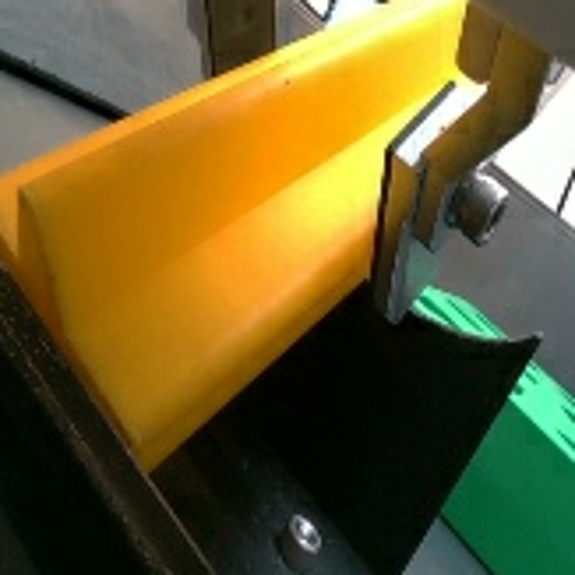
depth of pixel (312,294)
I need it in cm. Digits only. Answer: 11.5
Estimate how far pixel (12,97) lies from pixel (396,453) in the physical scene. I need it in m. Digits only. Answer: 0.245
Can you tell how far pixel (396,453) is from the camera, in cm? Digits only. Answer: 15.5
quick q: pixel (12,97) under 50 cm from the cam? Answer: yes
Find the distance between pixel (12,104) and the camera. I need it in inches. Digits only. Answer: 11.0
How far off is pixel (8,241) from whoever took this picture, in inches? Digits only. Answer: 3.8
